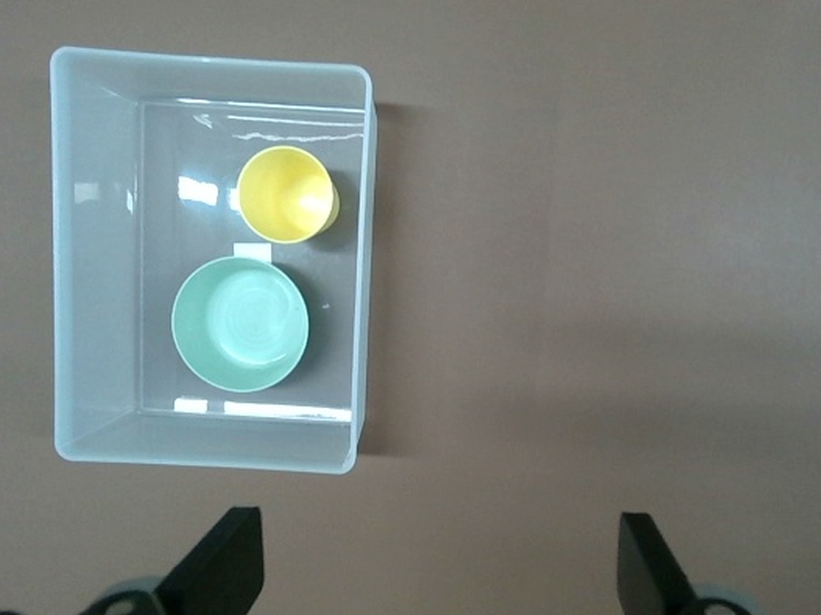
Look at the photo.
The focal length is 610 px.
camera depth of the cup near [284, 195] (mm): 528
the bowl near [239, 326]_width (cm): 12
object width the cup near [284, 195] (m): 0.08
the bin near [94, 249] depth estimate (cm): 51
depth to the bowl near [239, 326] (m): 0.57
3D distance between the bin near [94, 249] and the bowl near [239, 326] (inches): 5
